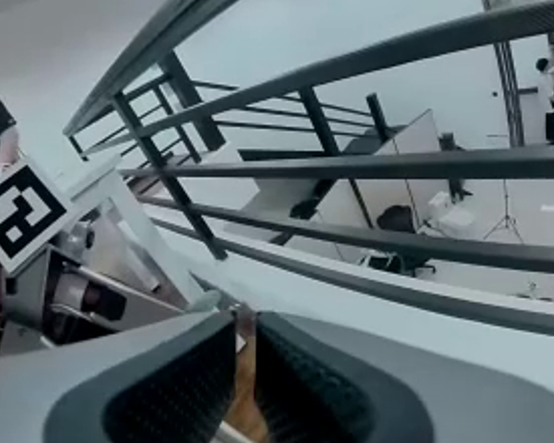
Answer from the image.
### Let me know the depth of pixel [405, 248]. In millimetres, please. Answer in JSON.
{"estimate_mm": 529}

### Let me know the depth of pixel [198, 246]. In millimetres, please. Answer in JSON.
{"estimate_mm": 1434}

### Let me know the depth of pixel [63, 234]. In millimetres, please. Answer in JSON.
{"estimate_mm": 195}

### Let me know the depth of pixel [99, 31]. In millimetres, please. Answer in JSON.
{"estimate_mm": 2620}

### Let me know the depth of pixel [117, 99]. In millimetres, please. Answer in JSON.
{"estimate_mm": 884}

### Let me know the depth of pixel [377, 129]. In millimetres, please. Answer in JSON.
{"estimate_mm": 4379}

